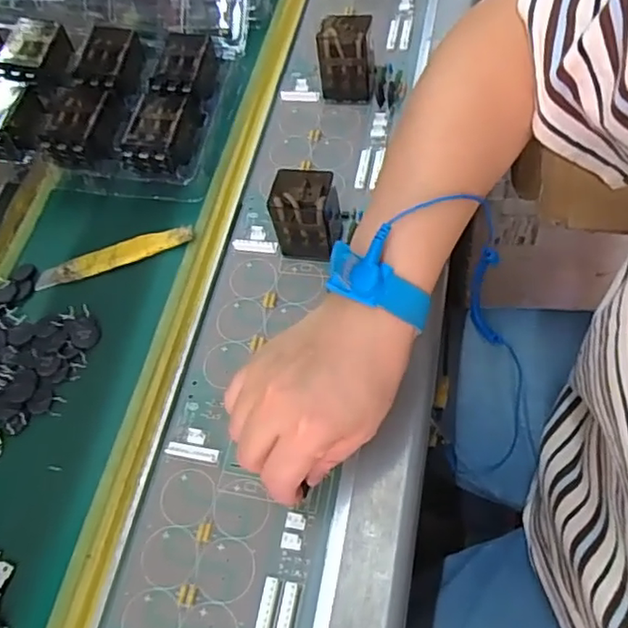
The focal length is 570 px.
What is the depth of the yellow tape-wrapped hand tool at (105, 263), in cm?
45.8
